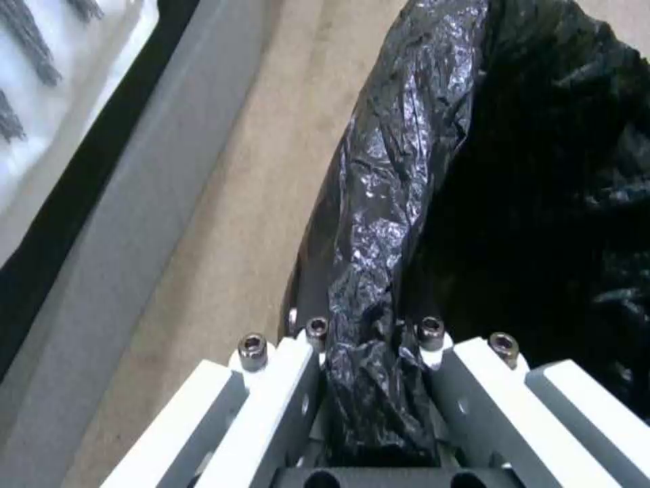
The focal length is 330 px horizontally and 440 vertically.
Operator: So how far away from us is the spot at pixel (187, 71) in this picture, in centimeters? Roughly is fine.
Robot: approximately 55cm
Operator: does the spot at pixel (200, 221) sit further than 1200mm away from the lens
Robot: no
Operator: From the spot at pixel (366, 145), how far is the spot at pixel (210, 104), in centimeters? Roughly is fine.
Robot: approximately 60cm
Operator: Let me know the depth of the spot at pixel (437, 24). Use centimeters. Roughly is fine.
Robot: approximately 13cm
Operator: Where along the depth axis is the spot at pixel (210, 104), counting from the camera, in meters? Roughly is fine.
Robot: approximately 0.63m
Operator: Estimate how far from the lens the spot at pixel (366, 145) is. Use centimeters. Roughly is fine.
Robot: approximately 11cm
